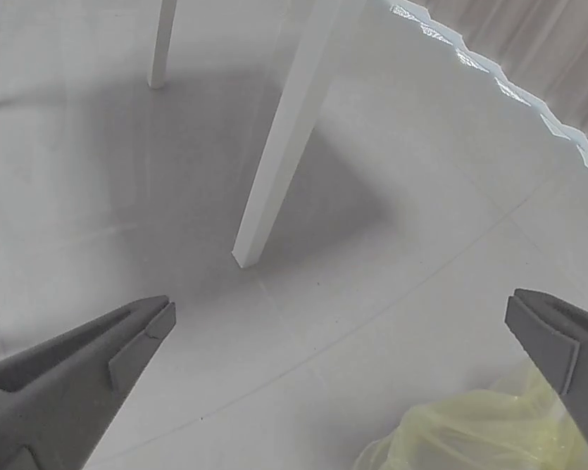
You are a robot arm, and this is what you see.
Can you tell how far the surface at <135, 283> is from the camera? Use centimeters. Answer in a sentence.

In this image, the depth of the surface at <135, 283> is roughly 41.7 centimeters.

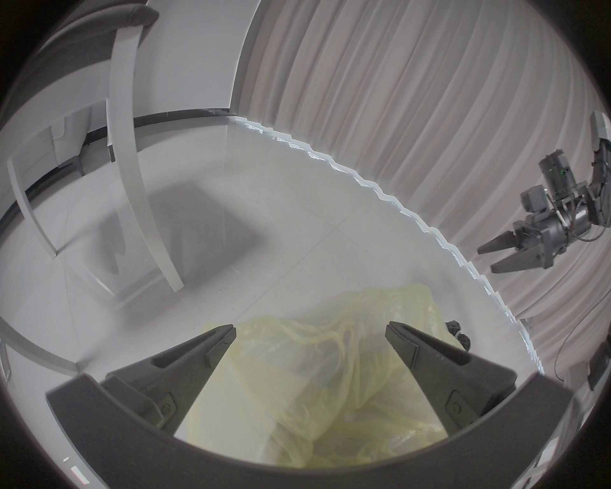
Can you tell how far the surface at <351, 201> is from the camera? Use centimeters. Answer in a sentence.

In this image, the depth of the surface at <351, 201> is roughly 83.1 centimeters.

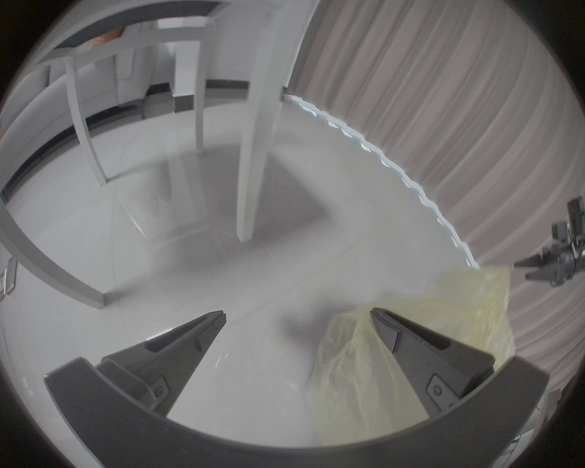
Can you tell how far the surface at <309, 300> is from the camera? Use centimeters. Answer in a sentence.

In this image, the depth of the surface at <309, 300> is roughly 30.6 centimeters.

